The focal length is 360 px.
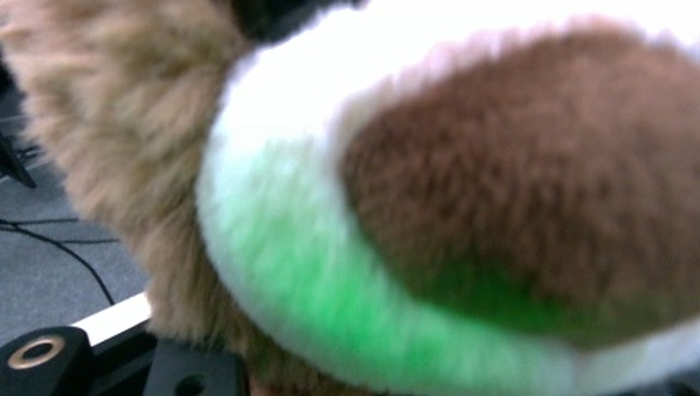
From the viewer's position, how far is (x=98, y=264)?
1238 mm

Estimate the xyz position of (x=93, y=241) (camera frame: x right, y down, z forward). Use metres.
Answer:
(-0.951, 0.160, 1.316)

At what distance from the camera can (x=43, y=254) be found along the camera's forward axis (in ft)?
4.119

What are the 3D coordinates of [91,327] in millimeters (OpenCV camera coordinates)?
(-292, 146, 401)

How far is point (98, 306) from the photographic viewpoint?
1119 mm

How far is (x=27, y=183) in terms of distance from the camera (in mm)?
1352

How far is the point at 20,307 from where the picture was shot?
1.101 m

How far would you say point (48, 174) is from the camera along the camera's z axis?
5.236 ft

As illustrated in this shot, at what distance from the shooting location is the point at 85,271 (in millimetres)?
1214

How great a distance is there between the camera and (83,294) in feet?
3.759

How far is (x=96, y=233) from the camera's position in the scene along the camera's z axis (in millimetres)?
1343
